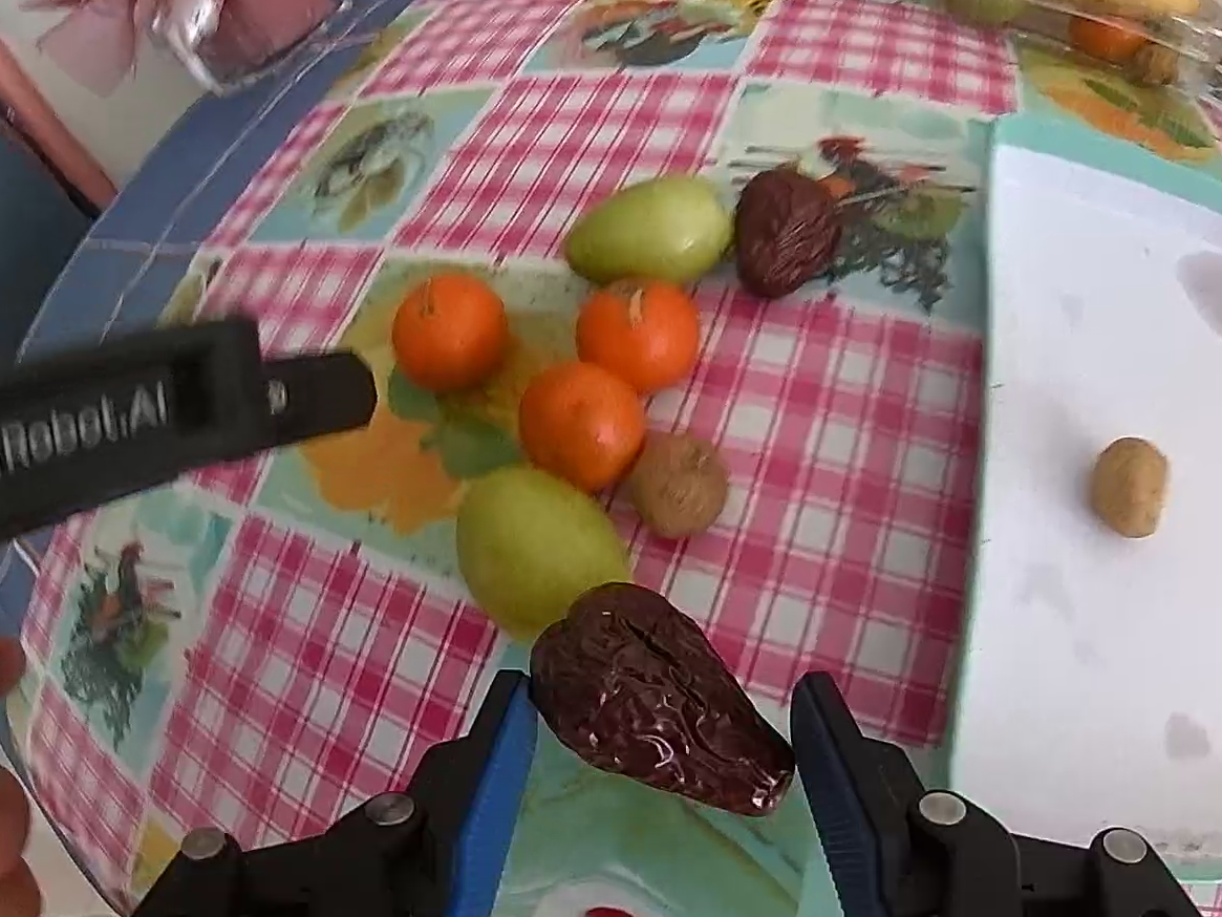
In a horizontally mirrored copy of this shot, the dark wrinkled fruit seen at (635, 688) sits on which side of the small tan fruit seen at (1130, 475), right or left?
right
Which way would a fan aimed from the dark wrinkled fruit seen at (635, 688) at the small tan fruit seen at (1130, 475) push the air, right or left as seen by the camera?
right
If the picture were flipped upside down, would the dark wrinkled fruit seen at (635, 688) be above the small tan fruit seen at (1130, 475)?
yes
